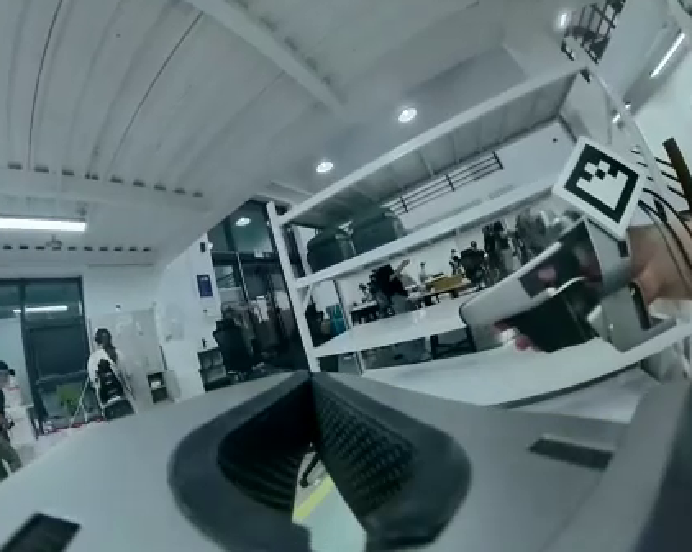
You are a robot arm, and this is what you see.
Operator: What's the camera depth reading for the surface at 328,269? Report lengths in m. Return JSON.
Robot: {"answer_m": 1.29}
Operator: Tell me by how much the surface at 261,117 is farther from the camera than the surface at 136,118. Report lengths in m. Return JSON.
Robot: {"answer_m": 0.61}
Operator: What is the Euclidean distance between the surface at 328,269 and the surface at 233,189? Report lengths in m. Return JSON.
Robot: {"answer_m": 1.77}
